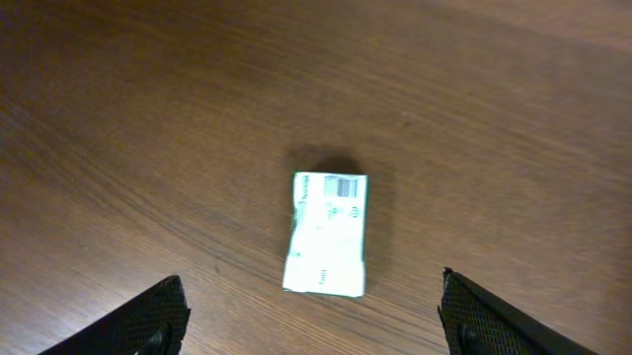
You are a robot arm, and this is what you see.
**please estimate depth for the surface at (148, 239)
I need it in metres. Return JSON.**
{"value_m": 0.280}

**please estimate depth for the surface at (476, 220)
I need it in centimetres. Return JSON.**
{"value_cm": 24.1}

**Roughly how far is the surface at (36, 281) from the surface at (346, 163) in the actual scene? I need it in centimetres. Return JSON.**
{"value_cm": 30.1}

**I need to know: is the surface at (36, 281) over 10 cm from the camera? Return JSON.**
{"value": true}

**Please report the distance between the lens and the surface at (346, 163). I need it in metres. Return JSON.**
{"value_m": 0.263}

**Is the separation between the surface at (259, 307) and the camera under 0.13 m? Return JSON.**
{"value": false}

